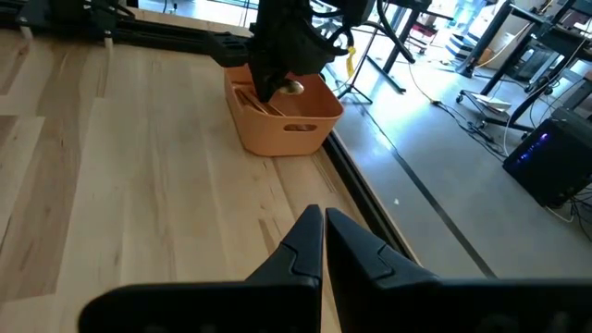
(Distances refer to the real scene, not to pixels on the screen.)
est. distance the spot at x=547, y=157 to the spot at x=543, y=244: 73 centimeters
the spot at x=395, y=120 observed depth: 262 centimeters
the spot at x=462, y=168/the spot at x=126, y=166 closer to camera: the spot at x=126, y=166
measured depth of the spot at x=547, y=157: 227 centimeters
